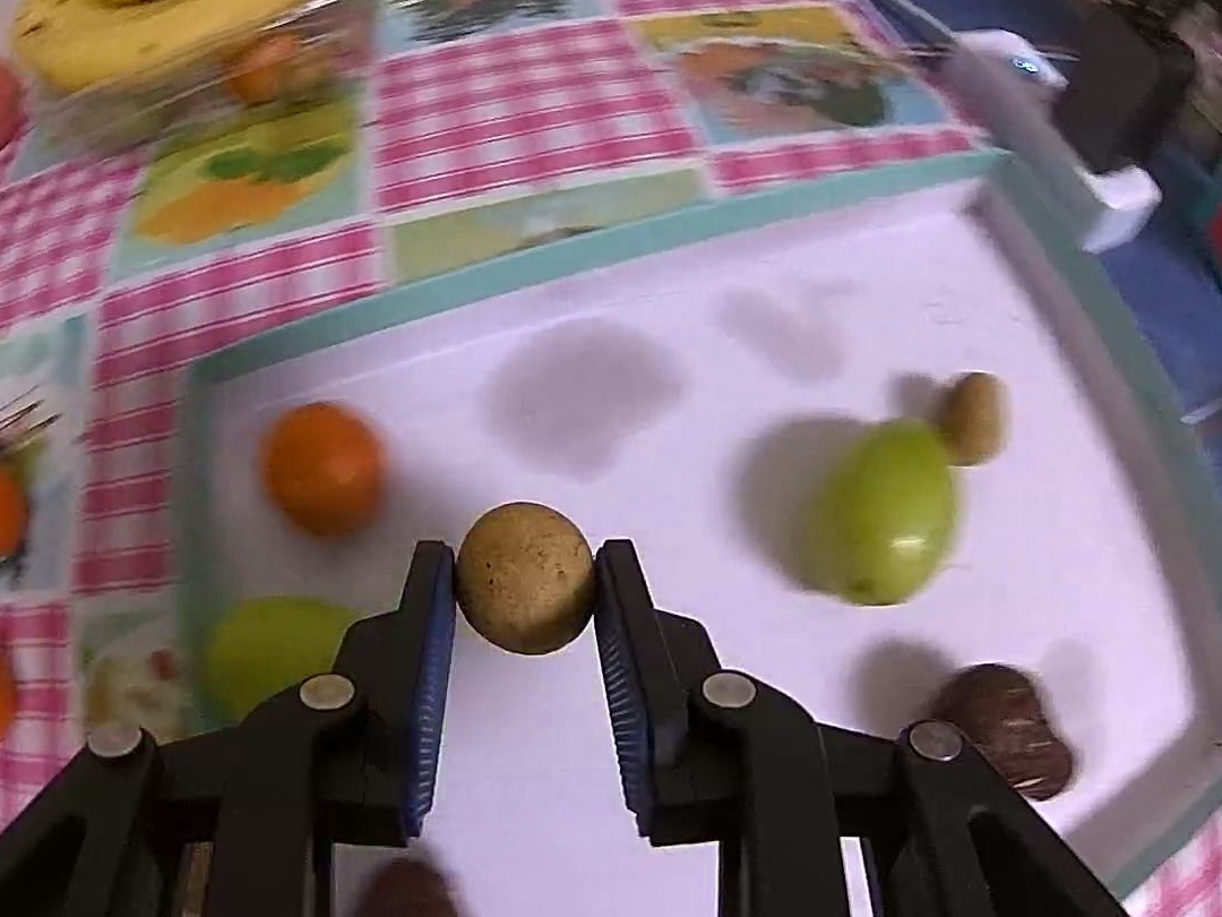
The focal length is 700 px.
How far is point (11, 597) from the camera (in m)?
0.198
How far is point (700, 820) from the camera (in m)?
0.067
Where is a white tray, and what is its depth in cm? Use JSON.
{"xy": [673, 394], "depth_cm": 20.3}
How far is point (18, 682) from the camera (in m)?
0.181
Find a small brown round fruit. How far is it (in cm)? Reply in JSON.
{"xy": [522, 563], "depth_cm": 11.4}
